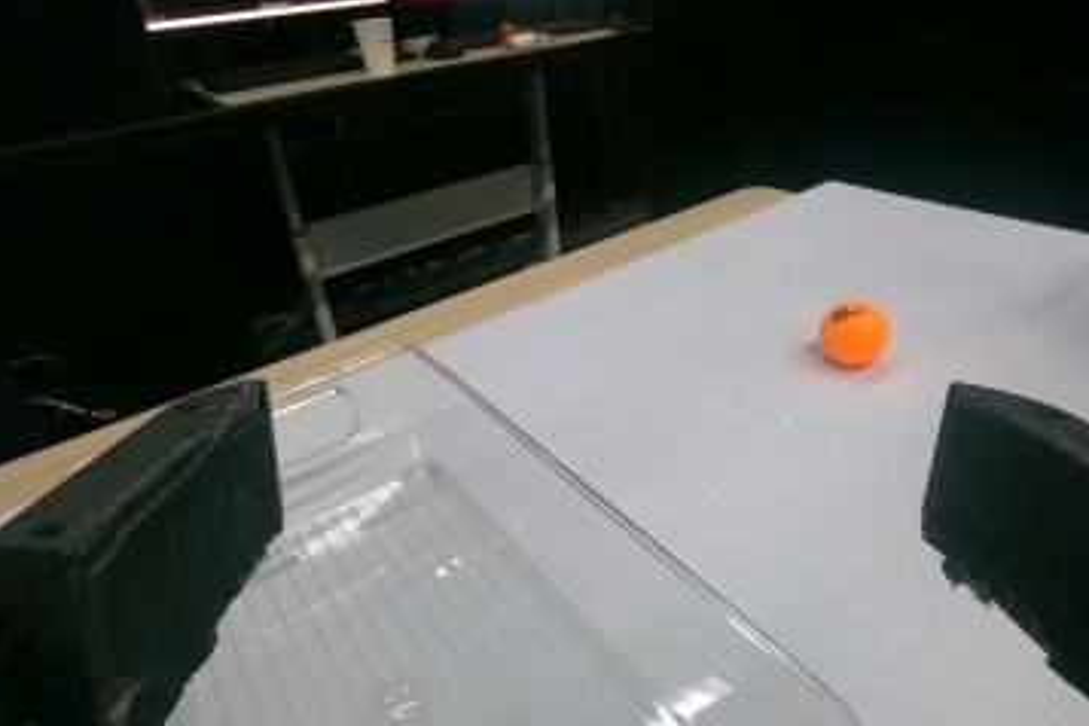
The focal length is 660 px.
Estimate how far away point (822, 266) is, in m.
0.55
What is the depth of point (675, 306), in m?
0.51
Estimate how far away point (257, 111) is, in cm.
102.1
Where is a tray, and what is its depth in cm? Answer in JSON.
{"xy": [459, 599], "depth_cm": 29.3}
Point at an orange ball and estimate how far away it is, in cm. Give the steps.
Position in the image: (855, 321)
Edges: (822, 334), (889, 334)
Apparent size = 889 - 822 = 67 px
Physical size ≈ 3.9 cm
Distance = focal length × physical size / apparent size = 660 × 3.9 / 67 = 38.4 cm
